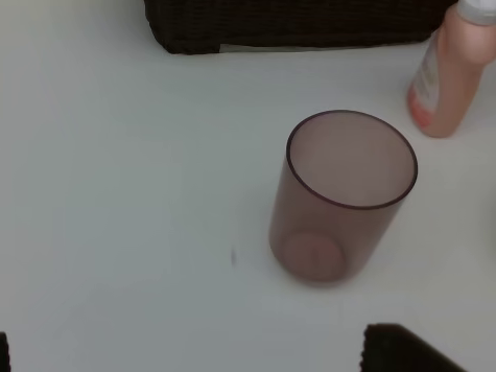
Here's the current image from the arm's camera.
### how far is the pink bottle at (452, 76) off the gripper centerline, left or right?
192 millimeters right

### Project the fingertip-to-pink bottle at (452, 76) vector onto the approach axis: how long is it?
Around 328 millimeters

